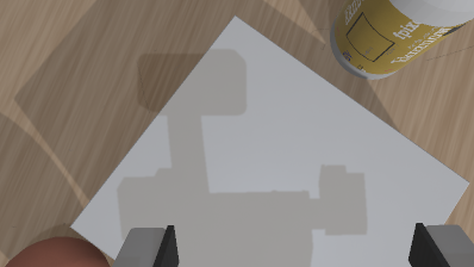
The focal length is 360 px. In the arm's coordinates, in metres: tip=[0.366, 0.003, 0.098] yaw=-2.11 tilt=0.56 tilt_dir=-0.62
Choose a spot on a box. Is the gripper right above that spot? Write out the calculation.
Box: at (275, 200)
Going straight down, the gripper lands at: (269, 209)
Error right in the picture ~ 0.004 m
Error up in the picture ~ 0.006 m
Picture right, in the arm's axes = (cos(yaw), sin(yaw)) = (cos(-2.11), sin(-2.11)) = (-0.513, -0.858)
Picture up, in the arm's axes = (-sin(yaw), cos(yaw)) = (0.858, -0.513)
Move = error right * picture right + error up * picture up = 0.004 * (-0.513, -0.858) + 0.006 * (0.858, -0.513) = (0.003, -0.007) m
New position = tip + move = (0.366, 0.003) + (0.003, -0.007) = (0.369, -0.004) m
Distance to move = sqrt(0.003**2 + (-0.007)**2) = 0.008 m
Lined up (within 0.02 m)? 0.008 < 0.02, so yes
